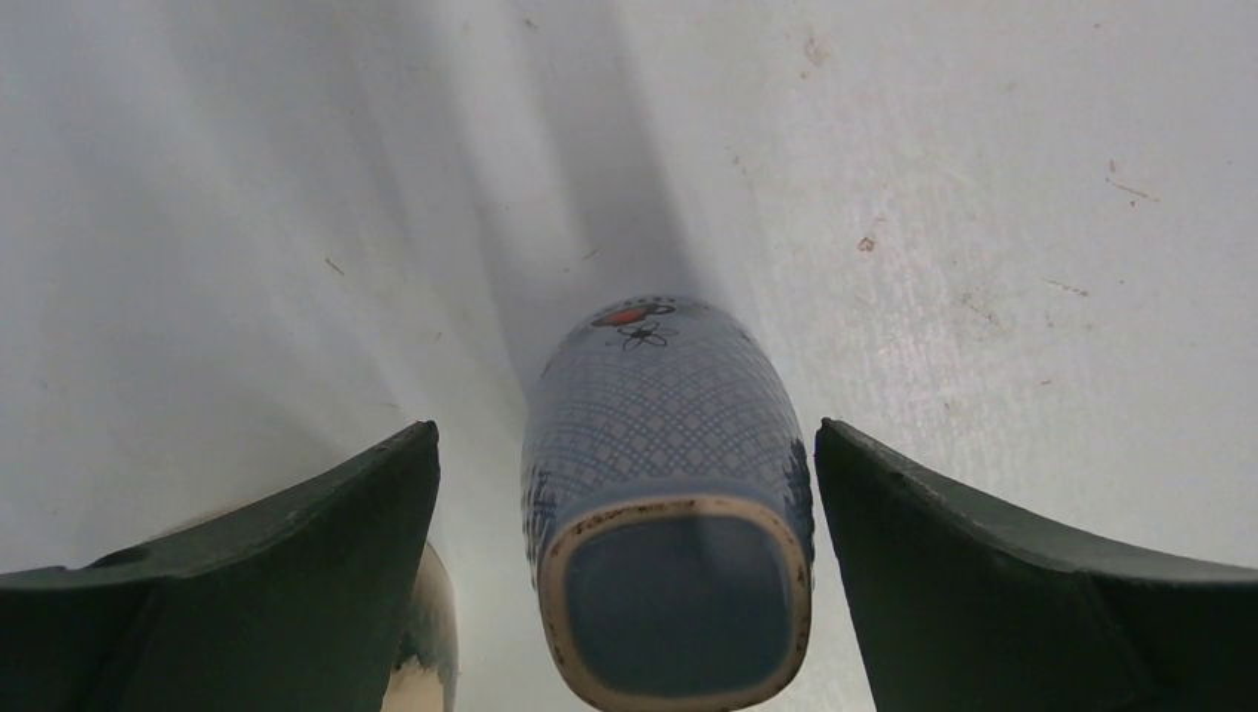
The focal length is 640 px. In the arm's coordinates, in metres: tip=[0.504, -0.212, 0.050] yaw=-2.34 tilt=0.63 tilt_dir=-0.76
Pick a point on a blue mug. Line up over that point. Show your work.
Blue mug: at (666, 500)
Going straight down, the gripper lands at: (627, 438)
Offset right in the picture ≈ 0.007 m
Offset up in the picture ≈ 0.009 m (as if seen from straight overhead; perspective puts the point's pixel below the landing spot)
Picture right, in the arm's axes = (cos(yaw), sin(yaw)) = (cos(-2.34), sin(-2.34)) = (-0.696, -0.718)
Picture up, in the arm's axes = (-sin(yaw), cos(yaw)) = (0.718, -0.696)
Move = offset right × picture right + offset up × picture up = 0.007 × (-0.696, -0.718) + 0.009 × (0.718, -0.696) = (0.002, -0.011) m
New position = tip + move = (0.504, -0.212) + (0.002, -0.011) = (0.506, -0.223) m
Distance to move = √(0.002² + (-0.011)²) = 0.011 m
Lined up before moving (within 0.02 m)? 0.011 < 0.02, so yes
